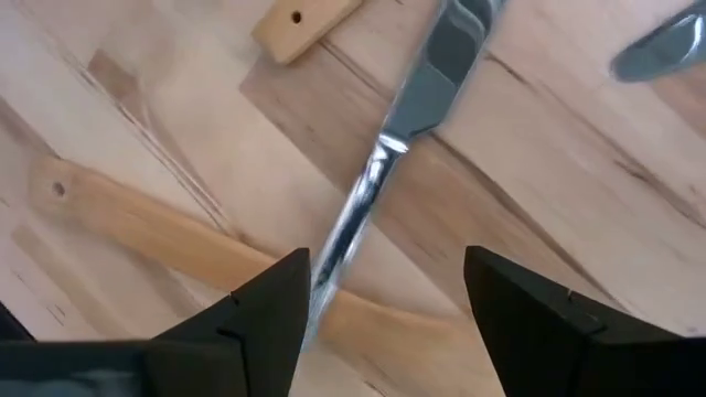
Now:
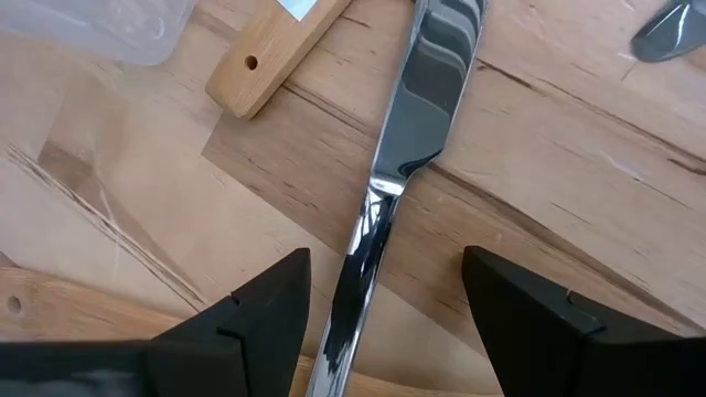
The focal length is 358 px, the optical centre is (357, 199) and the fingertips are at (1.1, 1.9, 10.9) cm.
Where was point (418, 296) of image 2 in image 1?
[399, 236]
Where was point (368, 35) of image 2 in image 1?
[400, 11]
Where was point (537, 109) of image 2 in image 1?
[526, 102]
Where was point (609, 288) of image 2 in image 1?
[547, 252]
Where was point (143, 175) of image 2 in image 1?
[183, 97]
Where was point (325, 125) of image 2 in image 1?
[350, 82]
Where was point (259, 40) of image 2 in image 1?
out of view
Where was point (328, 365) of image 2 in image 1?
[319, 277]
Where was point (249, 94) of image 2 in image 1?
[290, 44]
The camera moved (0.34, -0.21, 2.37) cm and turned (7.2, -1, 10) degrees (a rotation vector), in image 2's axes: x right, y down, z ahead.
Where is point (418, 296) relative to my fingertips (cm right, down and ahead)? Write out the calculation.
Match in image 1: (399, 236)
Lens distortion: small
With the camera's turn undone = (399, 236) rotated by (-7.2, 1, -10) degrees = (416, 274)
Disparity in y = 274 - 296 = -22 px
Pixels from centre = 274 - 199 = 75 px
Depth = (focal length * move down - pixels from centre * move ahead) / disparity = (358 * (-0.21) - 75 * 2.37) / (-22) = (-75.18 - 177.75) / (-22) = -252.93 / (-22) = 11.5 cm
Right of the camera = (x - centre x) * depth / focal length = (418 - 357) * 11.5 / 358 = 2.0 cm
Down from the camera = (y - centre y) * depth / focal length = (296 - 199) * 11.5 / 358 = 3.1 cm
From the fingertips = (right, down, depth) - fingertips = (2.0, 3.1, 11.5) - (1.1, 1.9, 10.9) = (0.9, 1.2, 0.6) cm
Is that point where the fingertips would close? maybe
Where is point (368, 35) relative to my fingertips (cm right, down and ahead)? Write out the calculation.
Match in image 1: (400, 11)
Lens distortion: small
With the camera's turn undone = (400, 11) rotated by (-7.2, 1, -10) degrees = (376, 60)
Disparity in y = 60 - 35 = 25 px
Pixels from centre = 60 - 199 = -139 px
Depth = (focal length * move down - pixels from centre * move ahead) / disparity = (358 * (-0.21) - (-139) * 2.37) / 25 = (-75.18 - (-329.43)) / 25 = 254.25 / 25 = 10.2 cm
Right of the camera = (x - centre x) * depth / focal length = (368 - 357) * 10.2 / 358 = 0.3 cm
Down from the camera = (y - centre y) * depth / focal length = (35 - 199) * 10.2 / 358 = -4.7 cm
From the fingertips = (right, down, depth) - fingertips = (0.3, -4.7, 10.2) - (1.1, 1.9, 10.9) = (-0.8, -6.6, -0.7) cm
Is that point where the fingertips would close? no
